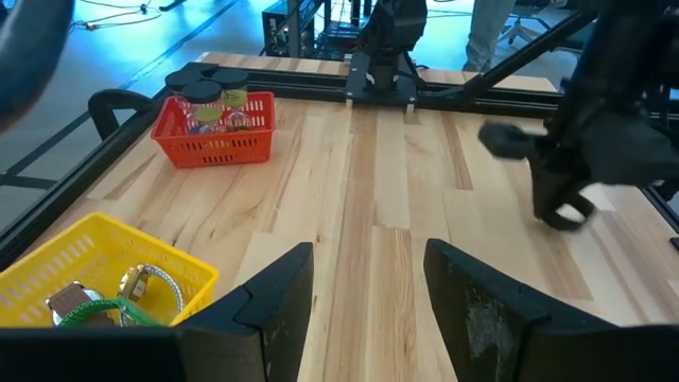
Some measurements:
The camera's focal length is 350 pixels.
the yellow basket at (x=90, y=255) target offset from the jaw tips (millimeters; count right and up and forward as positive): -249, -109, 186
lateral correction for the red basket at (x=198, y=150): left
depth reading for the red basket at (x=198, y=150) (millimeters): 443
